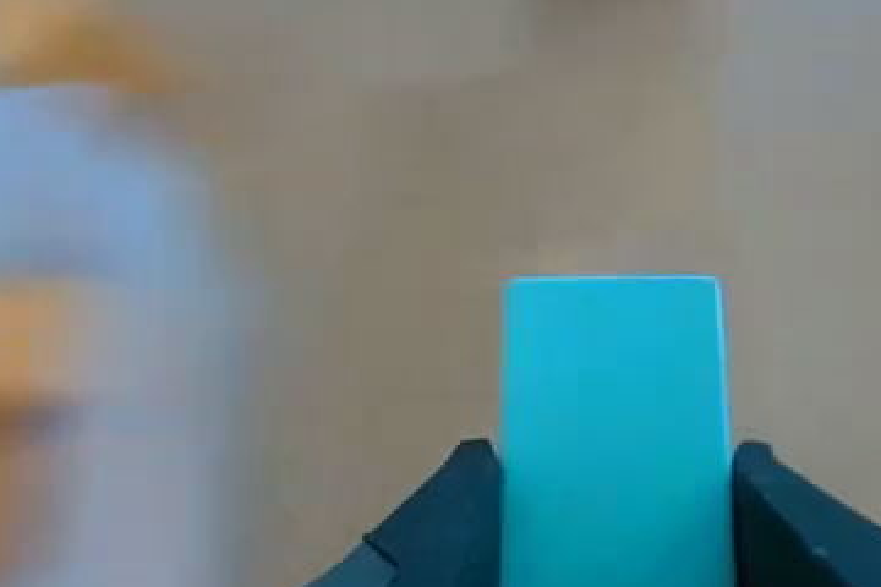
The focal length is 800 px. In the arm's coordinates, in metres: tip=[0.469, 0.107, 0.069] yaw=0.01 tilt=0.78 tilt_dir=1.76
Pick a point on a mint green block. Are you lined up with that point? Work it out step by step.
Mint green block: pixel (613, 512)
Going straight down, the gripper lands at: (618, 485)
Offset right in the image ~ 0.000 m
Offset up in the image ~ -0.007 m
Image right, in the arm's axes = (cos(yaw), sin(yaw)) = (cos(0.01), sin(0.01)) = (1.000, 0.010)
Image up, in the arm's axes = (-sin(yaw), cos(yaw)) = (-0.010, 1.000)
Move = offset right * image right + offset up * image up = 0.000 * (1.000, 0.010) + (-0.007) * (-0.010, 1.000) = (0.000, -0.007) m
Goal = tip + move = (0.469, 0.107) + (0.000, -0.007) = (0.469, 0.100) m
Distance to move = sqrt(0.000**2 + (-0.007)**2) = 0.007 m
Lined up (within 0.02 m)? 0.007 < 0.02, so yes
